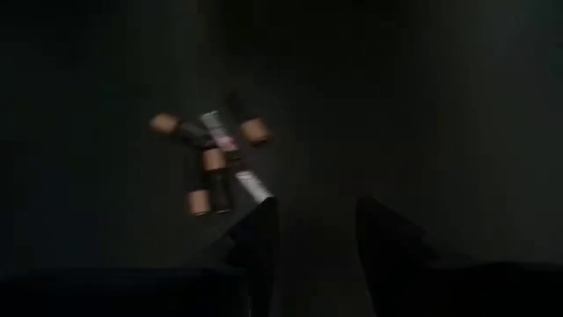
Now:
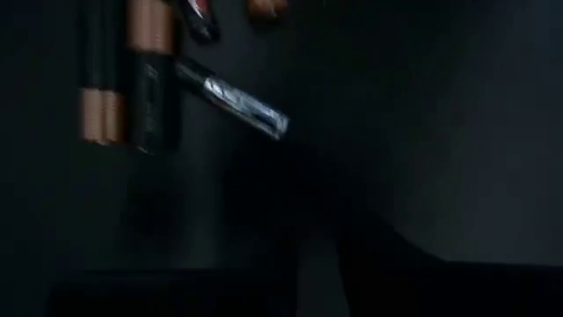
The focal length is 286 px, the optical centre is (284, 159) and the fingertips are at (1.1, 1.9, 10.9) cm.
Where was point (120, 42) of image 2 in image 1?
[202, 169]
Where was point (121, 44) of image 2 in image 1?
[202, 171]
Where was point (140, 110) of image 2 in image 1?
[216, 194]
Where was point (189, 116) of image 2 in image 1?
[236, 192]
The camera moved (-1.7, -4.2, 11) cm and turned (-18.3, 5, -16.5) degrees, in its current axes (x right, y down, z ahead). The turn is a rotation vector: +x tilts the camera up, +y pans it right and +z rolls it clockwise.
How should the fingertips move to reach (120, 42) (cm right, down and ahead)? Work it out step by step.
Same point in image 1: (202, 169)
Lens distortion: small
Without the rotation = (202, 169) rotated by (18.3, -5, 16.5) degrees = (183, 45)
Disparity in x = 183 − 120 = 63 px
Pixels from centre = 183 − 284 = -101 px
Depth = (focal length × move right − pixels from centre × move ahead) / disparity = (286 × (-1.7) − (-101) × 11) / 63 = (-486.2 − (-1111)) / 63 = 624.8 / 63 = 9.9 cm
Right of the camera = (x − centre x) × depth / focal length = (120 − 284) × 9.9 / 286 = -5.7 cm
Down from the camera = (y − centre y) × depth / focal length = (42 − 159) × 9.9 / 286 = -4.0 cm
From the fingertips = (right, down, depth) − fingertips = (-5.7, -4.0, 9.9) − (1.1, 1.9, 10.9) = (-6.8, -5.9, -1.0) cm
Between the fingers? no
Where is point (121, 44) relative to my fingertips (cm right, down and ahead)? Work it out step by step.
Same point in image 1: (202, 171)
Lens distortion: small
Without the rotation = (202, 171) rotated by (18.3, -5, 16.5) degrees = (183, 47)
Disparity in x = 183 − 121 = 62 px
Pixels from centre = 183 − 284 = -101 px
Depth = (focal length × move right − pixels from centre × move ahead) / disparity = (286 × (-1.7) − (-101) × 11) / 62 = (-486.2 − (-1111)) / 62 = 624.8 / 62 = 10.1 cm
Right of the camera = (x − centre x) × depth / focal length = (121 − 284) × 10.1 / 286 = -5.8 cm
Down from the camera = (y − centre y) × depth / focal length = (44 − 159) × 10.1 / 286 = -4.1 cm
From the fingertips = (right, down, depth) − fingertips = (-5.8, -4.1, 10.1) − (1.1, 1.9, 10.9) = (-6.9, -6.0, -0.8) cm
Between the fingers? no
